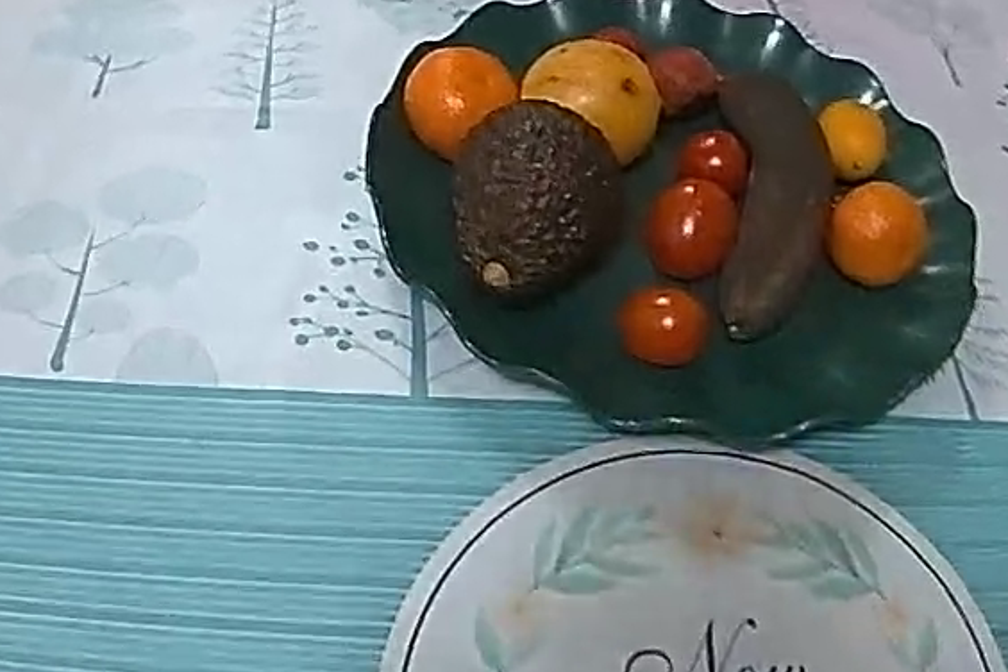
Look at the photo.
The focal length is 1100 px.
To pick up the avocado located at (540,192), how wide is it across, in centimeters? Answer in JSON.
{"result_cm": 6.0}
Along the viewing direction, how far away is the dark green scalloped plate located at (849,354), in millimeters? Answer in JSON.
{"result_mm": 379}
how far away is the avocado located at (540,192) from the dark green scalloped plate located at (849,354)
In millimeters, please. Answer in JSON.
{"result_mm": 130}
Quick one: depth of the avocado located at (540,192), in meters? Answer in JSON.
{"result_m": 0.356}
